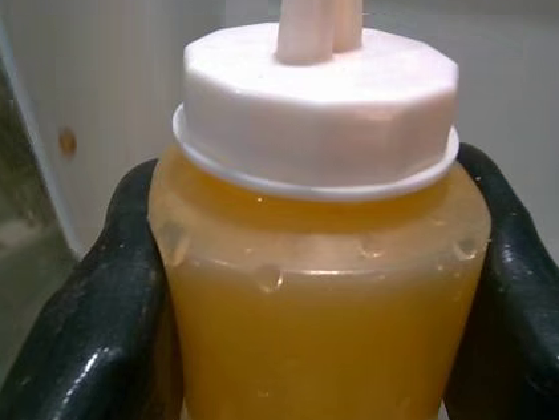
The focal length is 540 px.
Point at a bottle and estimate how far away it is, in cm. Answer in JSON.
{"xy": [319, 223], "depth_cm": 5.8}
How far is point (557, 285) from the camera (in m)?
0.061
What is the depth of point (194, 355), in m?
0.066
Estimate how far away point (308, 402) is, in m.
0.063
